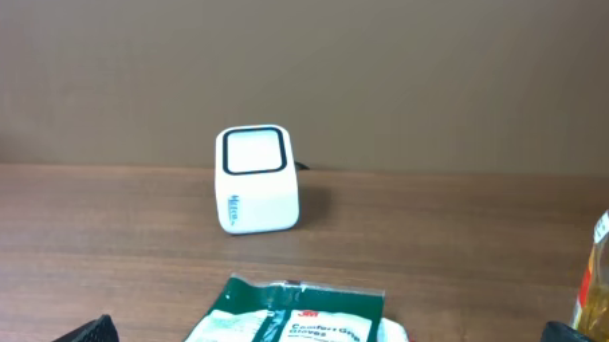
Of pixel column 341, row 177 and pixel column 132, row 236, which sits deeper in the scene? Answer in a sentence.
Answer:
That's pixel column 341, row 177.
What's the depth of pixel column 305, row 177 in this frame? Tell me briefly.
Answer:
About 620 mm.
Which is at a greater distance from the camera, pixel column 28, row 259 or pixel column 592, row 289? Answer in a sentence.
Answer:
That's pixel column 28, row 259.
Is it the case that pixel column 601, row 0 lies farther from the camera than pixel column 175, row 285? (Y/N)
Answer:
Y
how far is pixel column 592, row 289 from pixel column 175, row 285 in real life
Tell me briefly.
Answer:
Roughly 334 mm.
